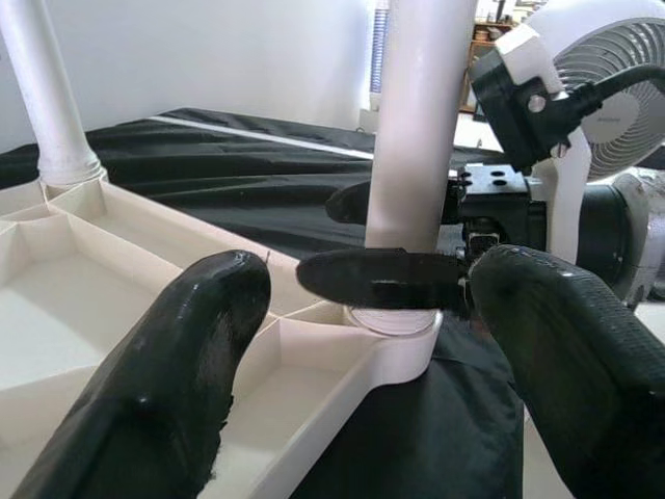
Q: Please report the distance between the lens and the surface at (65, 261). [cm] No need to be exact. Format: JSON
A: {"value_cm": 36}
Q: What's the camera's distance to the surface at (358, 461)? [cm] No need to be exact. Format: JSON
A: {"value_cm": 22}
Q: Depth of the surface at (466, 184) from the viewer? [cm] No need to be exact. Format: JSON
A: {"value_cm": 18}
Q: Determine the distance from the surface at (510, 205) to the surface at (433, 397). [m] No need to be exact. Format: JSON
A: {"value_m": 0.14}
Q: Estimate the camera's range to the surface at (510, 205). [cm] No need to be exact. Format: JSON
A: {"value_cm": 16}
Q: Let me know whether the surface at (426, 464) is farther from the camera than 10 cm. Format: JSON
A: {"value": true}
